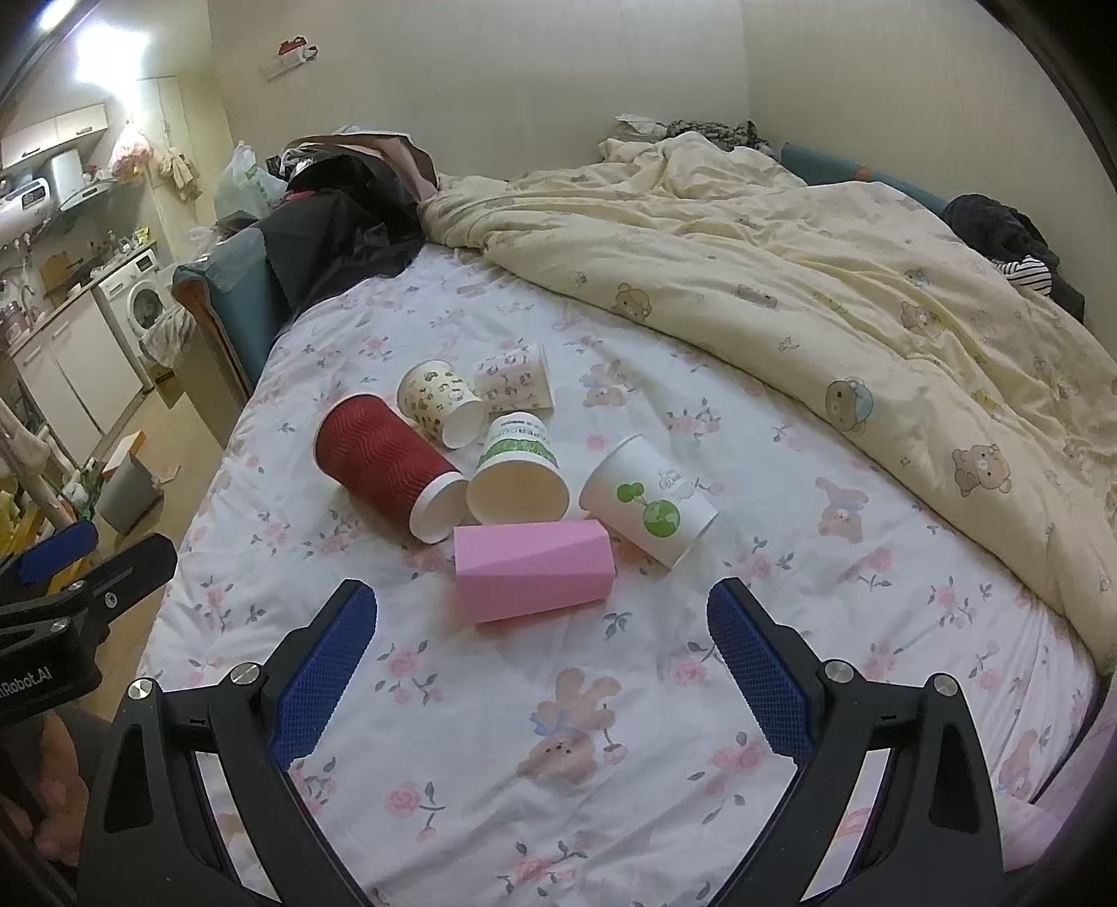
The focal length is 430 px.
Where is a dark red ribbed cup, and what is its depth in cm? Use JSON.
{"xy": [366, 448], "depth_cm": 31.6}
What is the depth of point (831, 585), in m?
0.247
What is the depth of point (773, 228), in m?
0.624
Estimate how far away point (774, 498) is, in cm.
30.8
